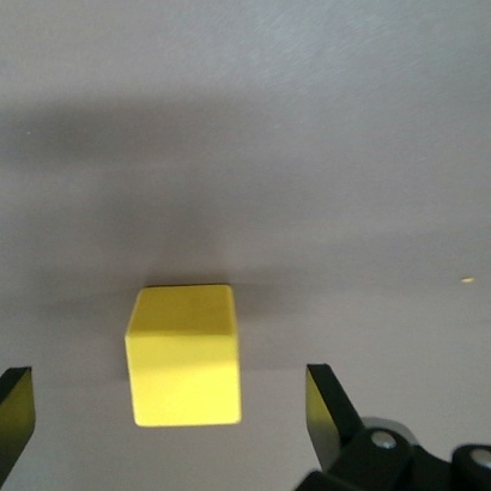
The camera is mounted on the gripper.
Q1. If we only count the gripper's forward direction, how far is the yellow block at (182, 328) from the fingertips?
A1. roughly 4.7 cm

Q2. What lateral offset separates the yellow block at (182, 328) from the gripper's fingertips?
A2. 0.3 cm right

